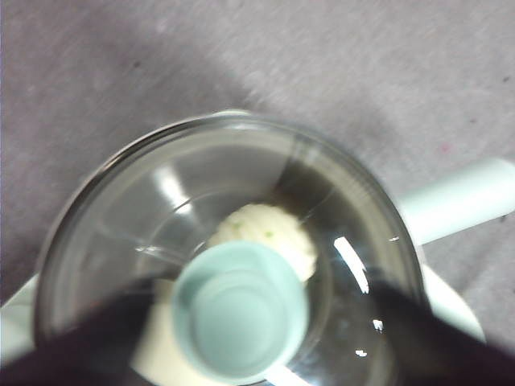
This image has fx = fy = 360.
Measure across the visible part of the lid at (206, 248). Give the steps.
Physical size ≈ 14.9 cm
Endpoints: (45, 248), (414, 250)
Size in pixels = √((414 - 45)² + (250 - 248)²) = 369 px
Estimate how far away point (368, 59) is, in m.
0.322
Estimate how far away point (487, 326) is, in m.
0.299
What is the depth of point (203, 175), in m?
0.161
